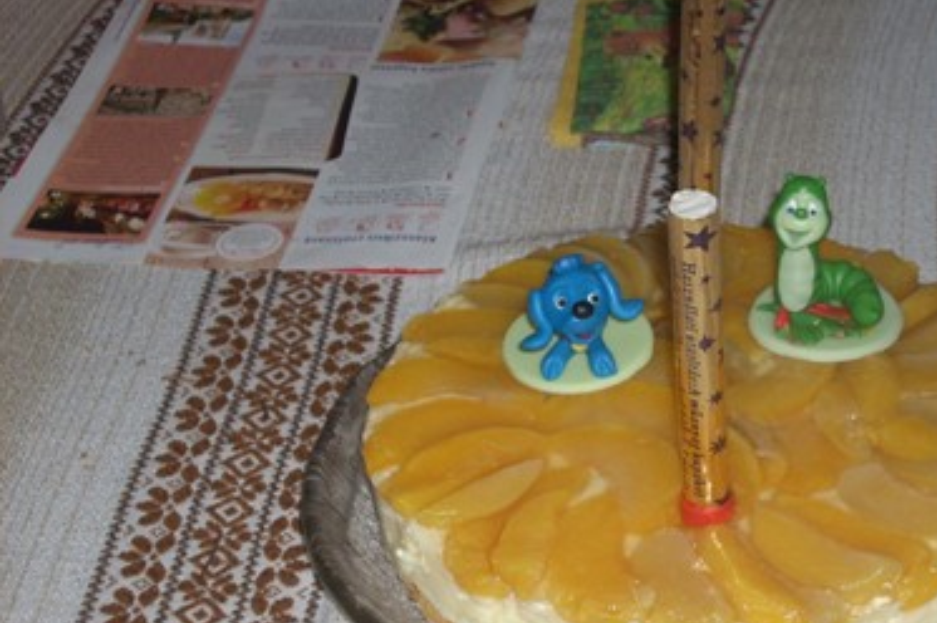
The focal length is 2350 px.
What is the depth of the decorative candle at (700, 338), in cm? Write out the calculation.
Opposite edges: (691, 190), (706, 524)
True size ≈ 11.4 cm
Size in the image = √((706 − 691)² + (524 − 190)²) = 334 px
Depth = focal length × true size / size in the image = 2350 × 11.4 / 334 = 80.2 cm
